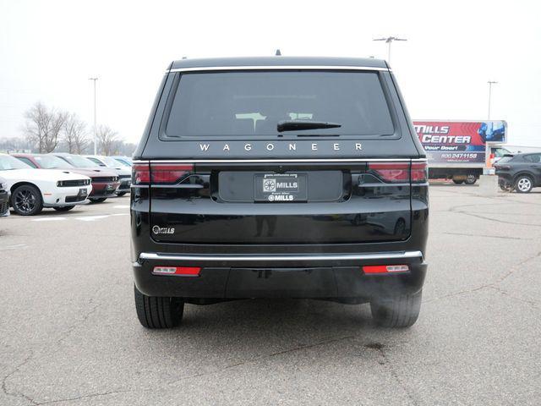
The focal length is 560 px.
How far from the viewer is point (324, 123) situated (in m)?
3.43

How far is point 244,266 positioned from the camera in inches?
130

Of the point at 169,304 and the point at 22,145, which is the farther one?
the point at 22,145

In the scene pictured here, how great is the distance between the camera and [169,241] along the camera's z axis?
3.37m

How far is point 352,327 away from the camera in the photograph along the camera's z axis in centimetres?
425

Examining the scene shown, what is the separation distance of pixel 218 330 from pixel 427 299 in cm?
210

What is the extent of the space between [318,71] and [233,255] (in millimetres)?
1293

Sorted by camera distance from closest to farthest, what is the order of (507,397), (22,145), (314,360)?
1. (507,397)
2. (314,360)
3. (22,145)

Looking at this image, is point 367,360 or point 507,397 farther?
point 367,360

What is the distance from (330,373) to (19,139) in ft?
257

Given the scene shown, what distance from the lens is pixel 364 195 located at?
3354mm

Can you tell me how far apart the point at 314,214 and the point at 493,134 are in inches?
1212

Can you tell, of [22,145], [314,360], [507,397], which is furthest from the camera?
[22,145]

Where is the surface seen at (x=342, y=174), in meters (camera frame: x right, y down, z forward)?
(0.43, -0.17, 3.36)

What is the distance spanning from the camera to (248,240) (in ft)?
10.8

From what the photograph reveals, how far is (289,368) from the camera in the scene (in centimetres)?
341

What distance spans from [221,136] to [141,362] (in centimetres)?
151

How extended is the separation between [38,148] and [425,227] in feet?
275

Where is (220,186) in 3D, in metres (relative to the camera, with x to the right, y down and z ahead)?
(-0.30, -0.10, 3.37)

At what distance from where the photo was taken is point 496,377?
10.7 ft

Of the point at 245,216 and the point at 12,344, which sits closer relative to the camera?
the point at 245,216

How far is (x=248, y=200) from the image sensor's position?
3.34 metres

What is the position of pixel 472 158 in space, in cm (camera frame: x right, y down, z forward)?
(1137, -249, 3136)
